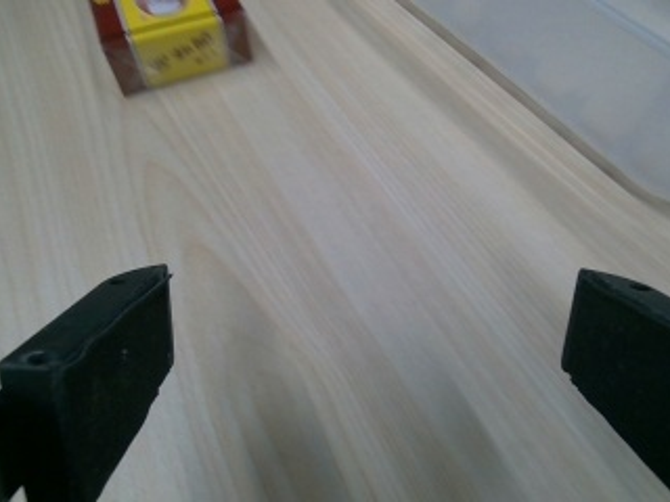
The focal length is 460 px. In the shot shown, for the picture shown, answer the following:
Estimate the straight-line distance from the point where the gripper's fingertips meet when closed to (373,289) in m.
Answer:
0.03

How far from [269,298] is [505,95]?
0.431 ft

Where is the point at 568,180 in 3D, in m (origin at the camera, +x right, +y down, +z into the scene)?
(0.085, -0.026, 0.168)

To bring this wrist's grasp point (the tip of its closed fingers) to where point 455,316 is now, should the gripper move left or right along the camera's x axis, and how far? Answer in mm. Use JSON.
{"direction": "right", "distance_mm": 31}

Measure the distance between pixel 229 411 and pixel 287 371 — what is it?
0.76 inches

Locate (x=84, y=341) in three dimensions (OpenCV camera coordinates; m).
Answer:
(-0.034, 0.012, 0.061)

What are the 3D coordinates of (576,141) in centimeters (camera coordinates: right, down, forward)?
(9.1, -4.1, 17.3)

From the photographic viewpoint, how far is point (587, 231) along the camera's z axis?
0.16 metres

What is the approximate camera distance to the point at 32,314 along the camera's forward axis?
0.452 ft

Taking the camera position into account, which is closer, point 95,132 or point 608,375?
point 608,375

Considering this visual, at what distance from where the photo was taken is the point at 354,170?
169 mm

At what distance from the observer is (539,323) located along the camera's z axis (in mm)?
139

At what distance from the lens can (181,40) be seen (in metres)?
0.18

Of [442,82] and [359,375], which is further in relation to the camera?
[442,82]

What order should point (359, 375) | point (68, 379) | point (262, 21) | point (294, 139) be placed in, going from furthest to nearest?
point (262, 21) → point (294, 139) → point (359, 375) → point (68, 379)

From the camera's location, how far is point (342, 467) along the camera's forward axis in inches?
4.61

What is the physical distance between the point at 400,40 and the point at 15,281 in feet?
0.60

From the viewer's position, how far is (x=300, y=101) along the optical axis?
188 millimetres

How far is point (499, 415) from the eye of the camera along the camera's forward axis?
0.12 metres

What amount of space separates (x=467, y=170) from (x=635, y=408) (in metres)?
0.11

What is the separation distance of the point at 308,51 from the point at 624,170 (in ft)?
0.45

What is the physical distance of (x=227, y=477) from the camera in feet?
0.38

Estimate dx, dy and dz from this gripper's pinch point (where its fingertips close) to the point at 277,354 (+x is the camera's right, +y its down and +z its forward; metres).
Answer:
(-0.022, 0.024, 0.020)

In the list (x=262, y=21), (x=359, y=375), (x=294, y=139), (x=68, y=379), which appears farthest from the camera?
(x=262, y=21)

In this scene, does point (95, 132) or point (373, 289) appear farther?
point (95, 132)

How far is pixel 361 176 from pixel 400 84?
54 millimetres

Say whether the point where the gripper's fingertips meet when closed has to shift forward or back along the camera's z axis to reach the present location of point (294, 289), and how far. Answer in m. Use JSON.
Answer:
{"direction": "forward", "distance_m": 0.031}
